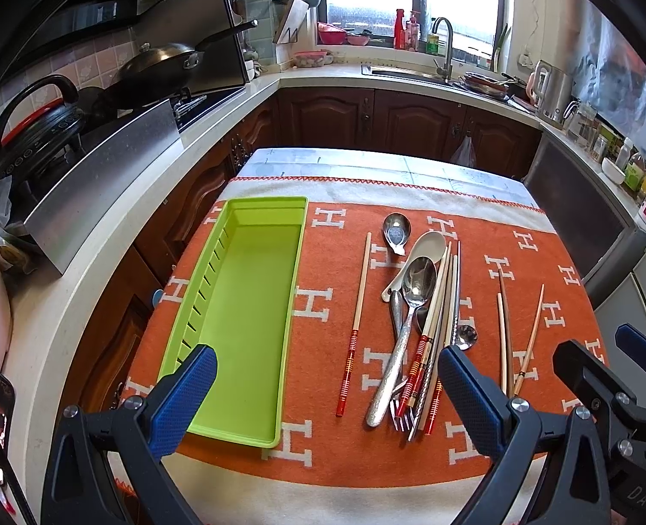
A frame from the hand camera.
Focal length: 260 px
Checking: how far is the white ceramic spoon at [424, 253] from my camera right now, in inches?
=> 12.8 inches
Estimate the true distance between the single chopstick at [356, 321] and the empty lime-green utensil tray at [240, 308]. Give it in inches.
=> 5.1 inches
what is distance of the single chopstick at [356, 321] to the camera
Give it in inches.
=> 10.7 inches
